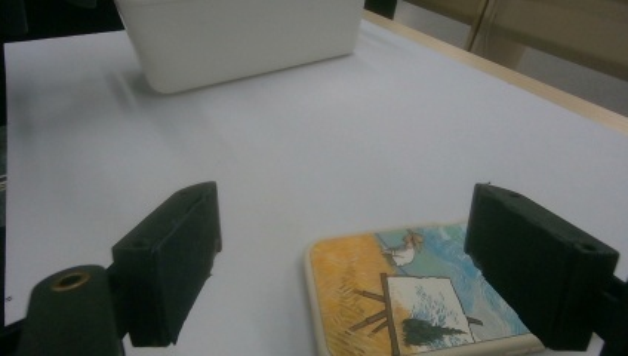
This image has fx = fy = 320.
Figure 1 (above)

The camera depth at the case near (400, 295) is 174 millimeters.
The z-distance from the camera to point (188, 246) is 77 millimeters.
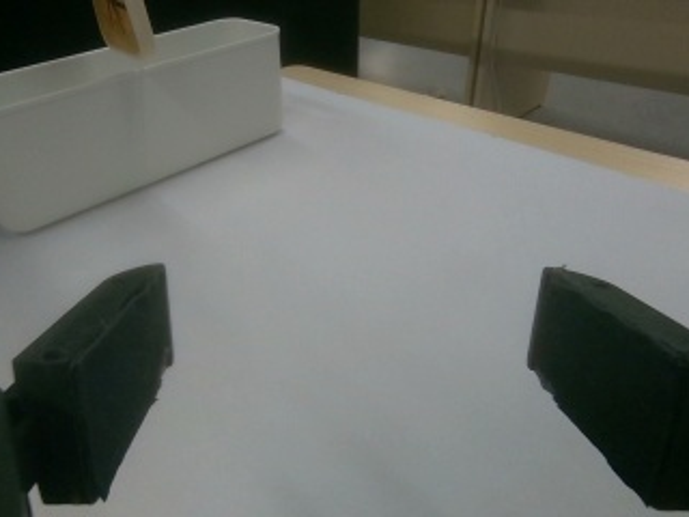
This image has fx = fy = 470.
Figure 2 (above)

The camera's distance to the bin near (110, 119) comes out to 337 millimeters.
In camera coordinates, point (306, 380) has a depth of 231 millimeters.
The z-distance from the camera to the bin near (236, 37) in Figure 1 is 333 millimeters.
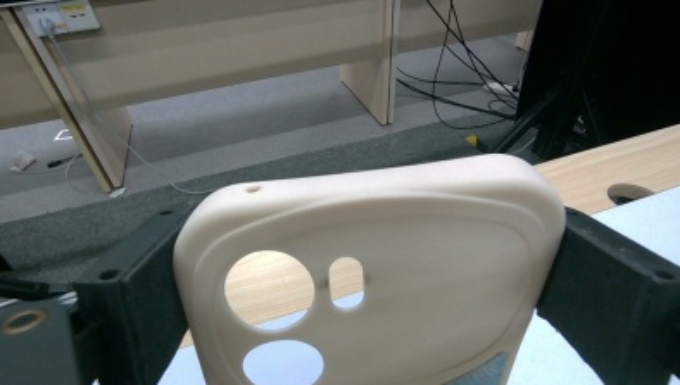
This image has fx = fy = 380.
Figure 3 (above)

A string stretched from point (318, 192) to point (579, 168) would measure 455 millimeters.
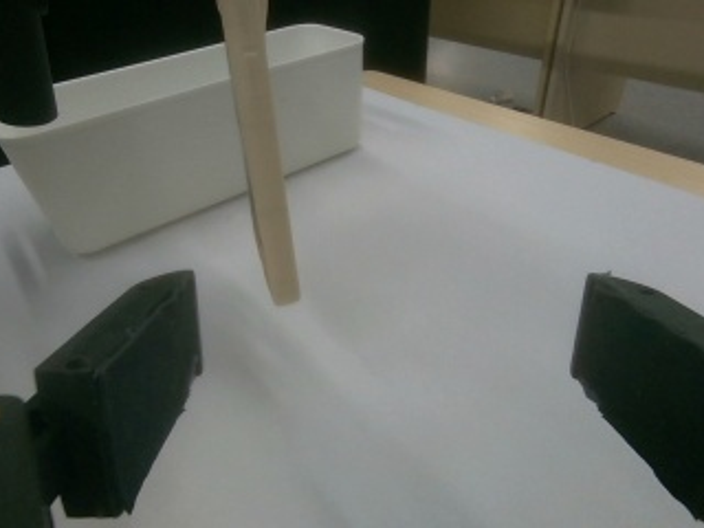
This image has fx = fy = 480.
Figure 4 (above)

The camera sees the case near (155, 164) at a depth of 329 millimeters.
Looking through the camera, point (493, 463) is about 203 millimeters away.
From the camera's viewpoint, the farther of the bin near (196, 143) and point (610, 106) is point (610, 106).
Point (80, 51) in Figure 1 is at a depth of 409 millimeters.
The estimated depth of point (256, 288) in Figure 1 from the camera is 187 millimeters.
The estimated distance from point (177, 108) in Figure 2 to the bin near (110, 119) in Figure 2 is 54 millimeters.
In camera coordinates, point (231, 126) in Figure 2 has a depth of 412 millimeters.
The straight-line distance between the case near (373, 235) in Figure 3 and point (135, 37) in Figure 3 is 1455 millimeters.
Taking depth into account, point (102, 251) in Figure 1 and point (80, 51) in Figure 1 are 339 millimeters apart.
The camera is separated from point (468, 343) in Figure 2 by 247 millimeters.
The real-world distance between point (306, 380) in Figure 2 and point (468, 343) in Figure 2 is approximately 85 millimeters.
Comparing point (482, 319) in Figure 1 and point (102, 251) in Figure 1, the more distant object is point (102, 251) in Figure 1.
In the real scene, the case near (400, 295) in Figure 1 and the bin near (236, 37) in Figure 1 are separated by 292 millimeters, point to point.
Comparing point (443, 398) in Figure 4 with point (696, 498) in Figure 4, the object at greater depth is point (443, 398) in Figure 4.
